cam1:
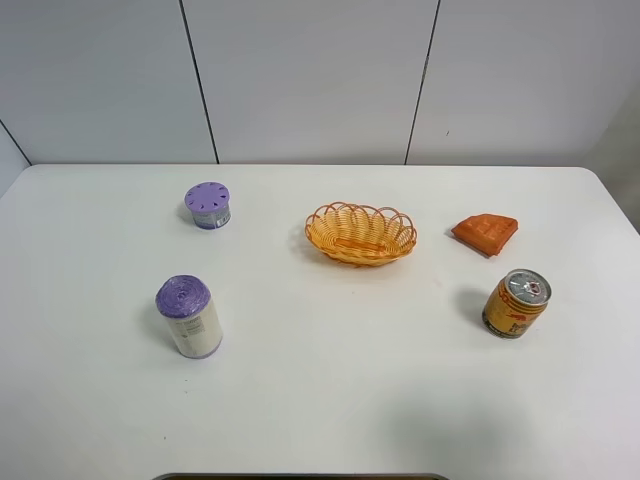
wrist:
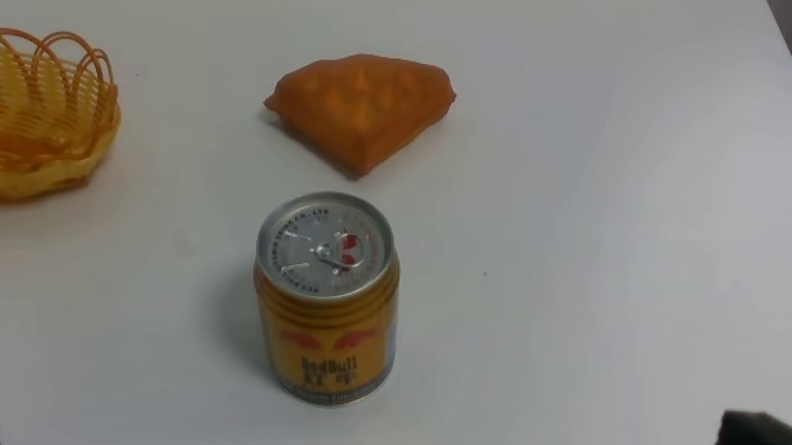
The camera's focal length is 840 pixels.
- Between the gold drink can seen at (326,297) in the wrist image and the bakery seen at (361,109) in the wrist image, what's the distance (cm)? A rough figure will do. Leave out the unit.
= 18
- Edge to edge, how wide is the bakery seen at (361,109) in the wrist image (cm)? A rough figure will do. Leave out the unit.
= 8
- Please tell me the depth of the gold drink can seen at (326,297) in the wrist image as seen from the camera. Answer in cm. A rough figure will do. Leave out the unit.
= 35
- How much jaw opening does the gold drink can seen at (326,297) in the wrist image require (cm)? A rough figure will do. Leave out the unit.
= 6
